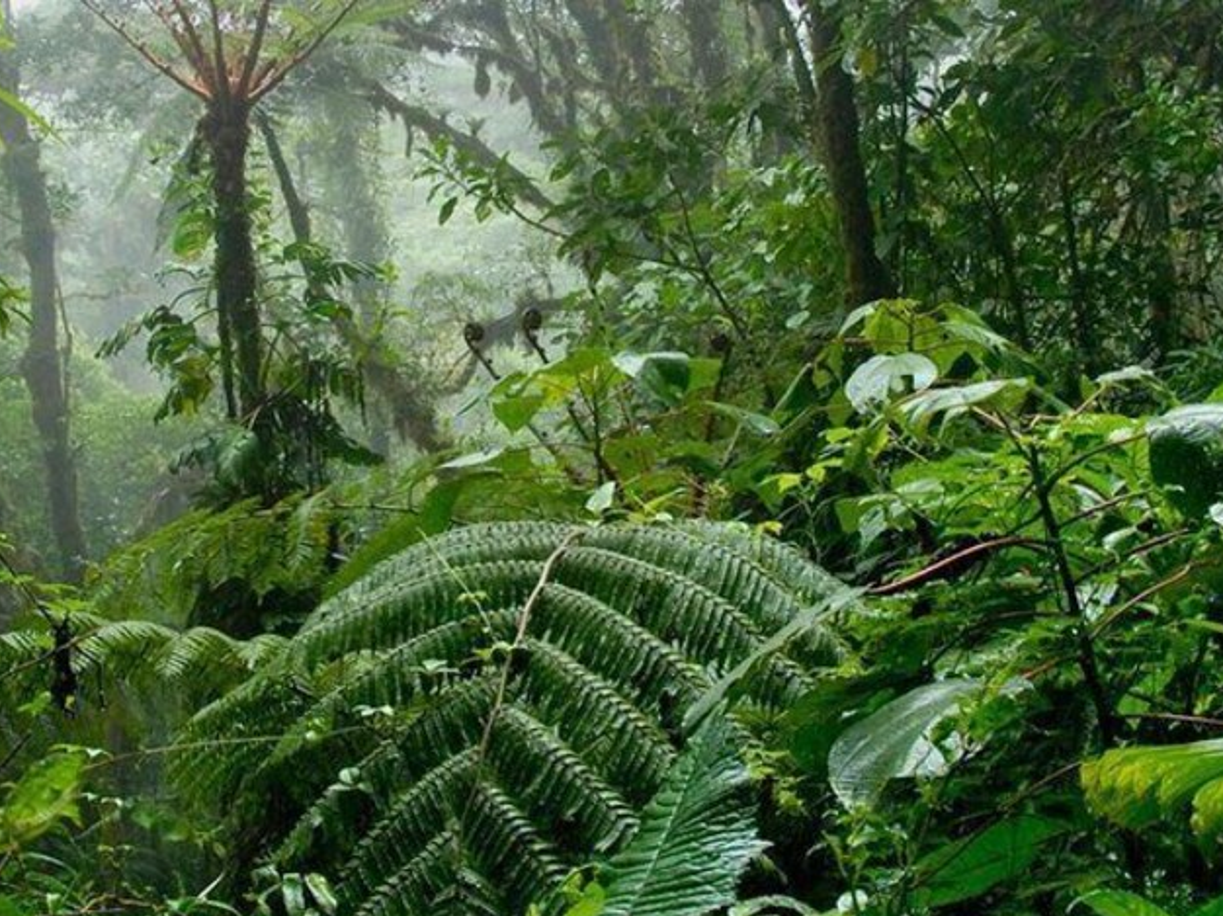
Could you check which is nearer to the camera, the crown of tree fern at pixel x=493, y=711 or the large green leaf at pixel x=895, y=741? Reply in plain English.
Answer:
Of the crown of tree fern at pixel x=493, y=711 and the large green leaf at pixel x=895, y=741, the shallower in depth is the large green leaf.
need distance the crown of tree fern at pixel x=493, y=711 to the large green leaf at pixel x=895, y=741
Report lengths in metres. Reply in plain English.
Answer:
The direct distance between the crown of tree fern at pixel x=493, y=711 and the large green leaf at pixel x=895, y=741 works out to 1.06 metres.
